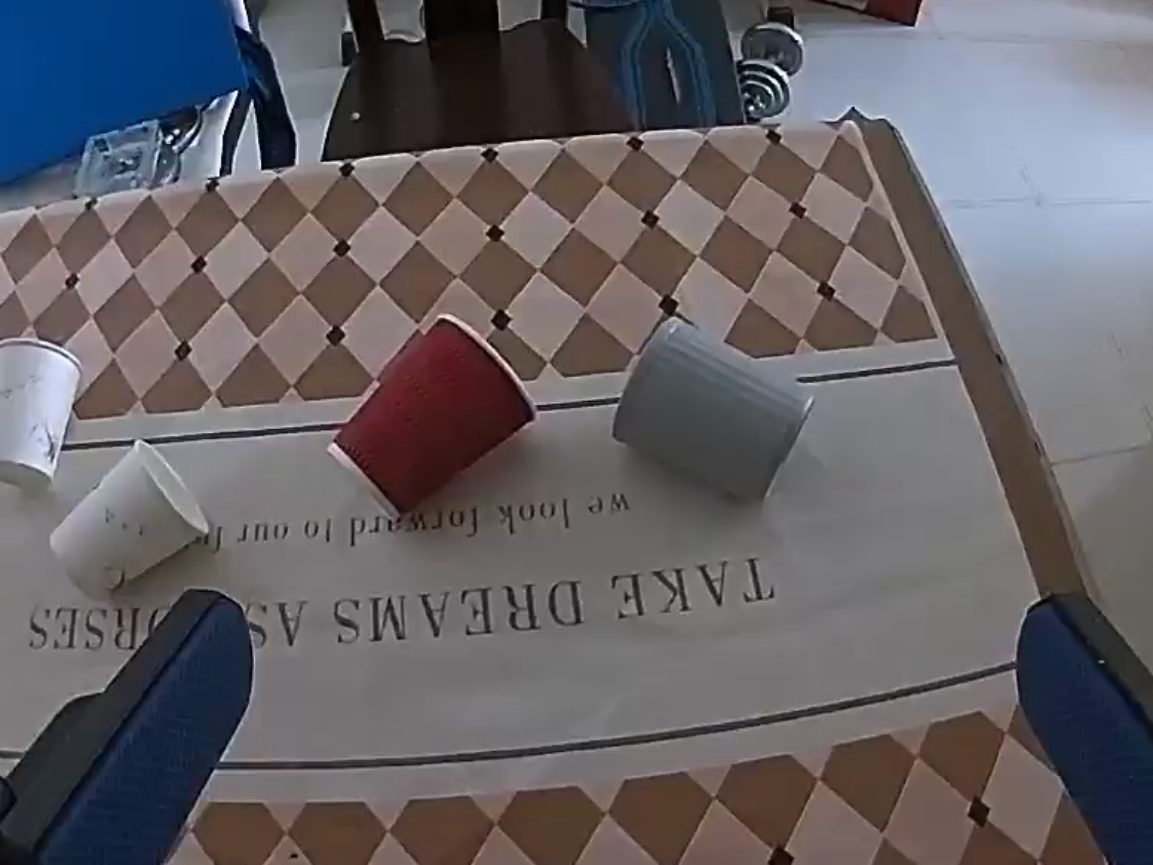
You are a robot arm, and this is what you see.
The camera is separated from the grey cup at (x=702, y=408) by 54 centimetres.
The segment joining the red cup at (x=447, y=395) and the grey cup at (x=702, y=408) has a length of 15 centimetres.
The real width of the red cup at (x=447, y=395) is roughly 11 centimetres.
